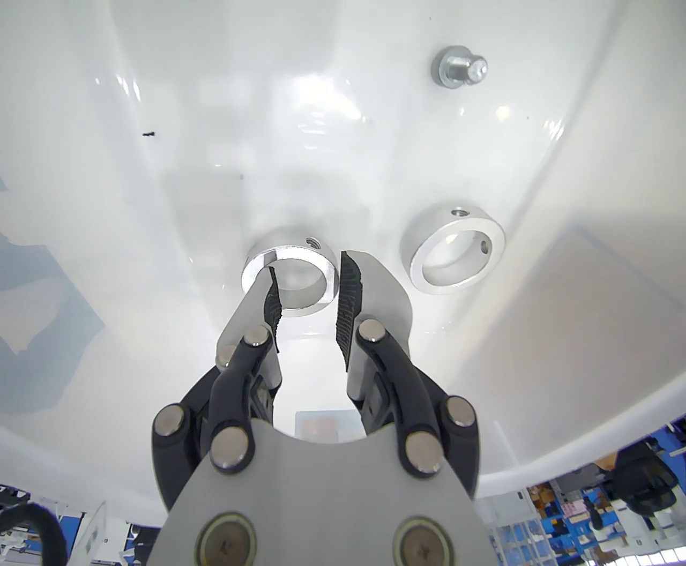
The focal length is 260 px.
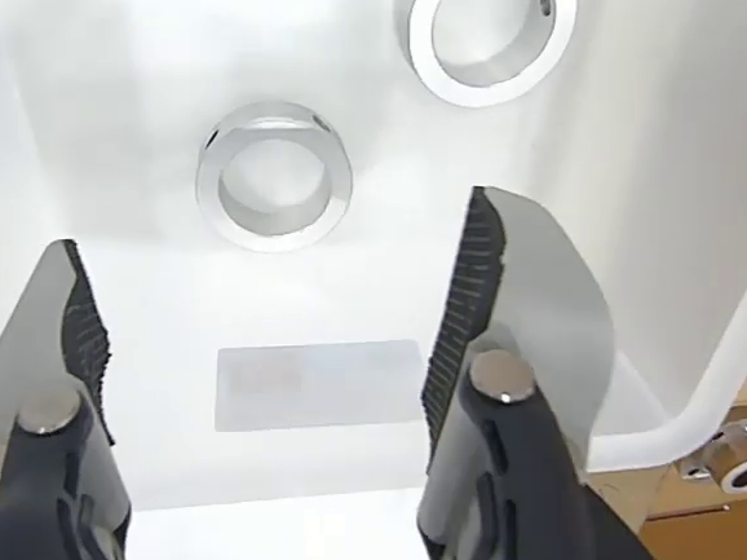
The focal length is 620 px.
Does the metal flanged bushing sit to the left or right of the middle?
Left

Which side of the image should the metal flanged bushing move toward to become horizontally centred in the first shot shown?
Left

